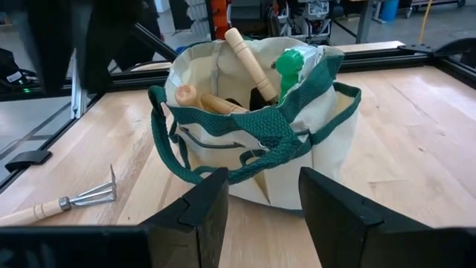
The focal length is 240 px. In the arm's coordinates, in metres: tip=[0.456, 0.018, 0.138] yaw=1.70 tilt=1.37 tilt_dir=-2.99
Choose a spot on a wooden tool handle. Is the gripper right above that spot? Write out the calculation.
Wooden tool handle: pixel (43, 211)
Where the gripper would land: below the image
Error right in the image ≈ -0.243 m
Error up in the image ≈ 0.097 m
Image right, in the arm's axes = (cos(yaw), sin(yaw)) = (cos(1.70), sin(1.70)) = (-0.129, 0.992)
Image up, in the arm's axes = (-sin(yaw), cos(yaw)) = (-0.992, -0.129)
Move = error right · image right + error up · image up = -0.243 · (-0.129, 0.992) + 0.097 · (-0.992, -0.129) = (-0.065, -0.254) m
Target = tip + move = (0.456, 0.018) + (-0.065, -0.254) = (0.391, -0.236) m
Distance to move = √((-0.065)² + (-0.254)²) = 0.262 m
Lined up (within 0.02 m)? 0.262 ≥ 0.02, so no
